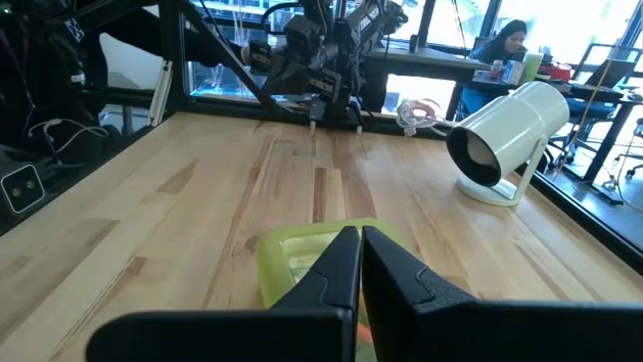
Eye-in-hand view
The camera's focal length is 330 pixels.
Query: Ranking point <623, 120> and the white cylinder seen at <506, 124> by distance from the camera, which comes out farther?
Result: Point <623, 120>
Query: please estimate depth for point <225, 257>
No need to be exact.
Result: Around 35cm
Query: I wonder if point <578, 177> is further away from the camera than point <127, 171>.
Result: Yes
Query: Is the distance from the camera to point <622, 38> smaller than the distance from the camera to point <539, 234>?
Result: No
Query: Tell me how far into the scene point <198, 297> sits, measured from the camera. No need to be exact.
Result: Around 30cm
